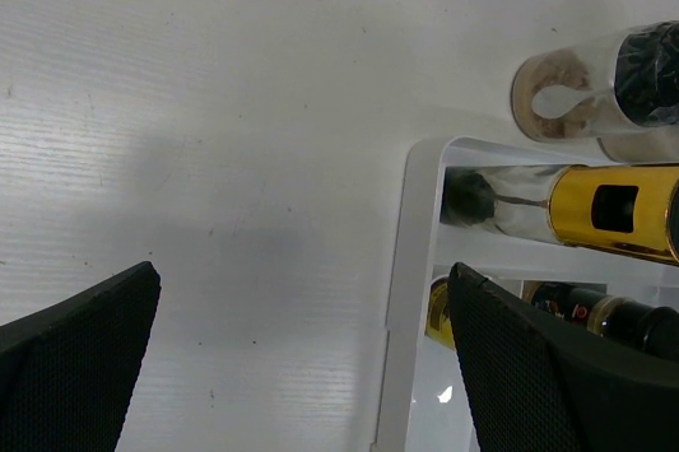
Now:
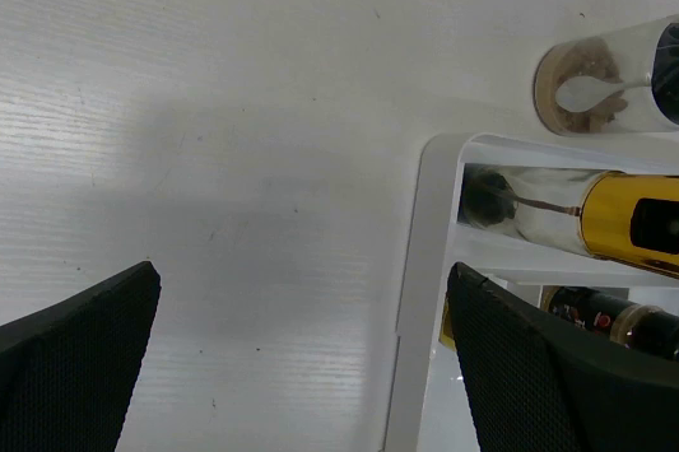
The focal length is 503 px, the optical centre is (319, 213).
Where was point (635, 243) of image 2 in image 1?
[595, 226]
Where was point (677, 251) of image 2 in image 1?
[630, 230]
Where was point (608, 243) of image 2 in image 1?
[574, 229]
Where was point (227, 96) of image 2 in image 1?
[225, 103]
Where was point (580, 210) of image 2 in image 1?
[548, 202]
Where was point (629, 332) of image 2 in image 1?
[604, 322]
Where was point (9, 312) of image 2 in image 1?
[20, 304]
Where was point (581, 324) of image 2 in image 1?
[561, 316]
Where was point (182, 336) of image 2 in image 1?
[182, 329]
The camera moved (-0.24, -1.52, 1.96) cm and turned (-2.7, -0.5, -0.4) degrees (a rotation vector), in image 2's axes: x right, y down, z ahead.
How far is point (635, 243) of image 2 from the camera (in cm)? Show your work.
Same point in image 1: (595, 226)
Lens distortion: small
Corrected for the turn = (595, 226) rotated by (2.7, 0.5, 0.4) degrees = (601, 204)
Parallax in y = 204 − 243 = -39 px
Pixels from centre = 204 − 213 = -9 px
Depth = (focal length × move down − pixels from centre × move ahead) ÷ parallax = (503 × (-1.52) − (-9) × 1.96) ÷ (-39) = (-764.56 − (-17.64)) ÷ (-39) = -746.92 ÷ (-39) = 19.2 cm
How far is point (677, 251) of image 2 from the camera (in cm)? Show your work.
Same point in image 1: (630, 230)
Lens distortion: small
Corrected for the turn = (630, 230) rotated by (2.7, 0.5, 0.4) degrees = (636, 209)
Parallax in y = 209 − 251 = -42 px
Pixels from centre = 209 − 213 = -4 px
Depth = (focal length × move down − pixels from centre × move ahead) ÷ parallax = (503 × (-1.52) − (-4) × 1.96) ÷ (-42) = (-764.56 − (-7.84)) ÷ (-42) = -756.72 ÷ (-42) = 18.0 cm
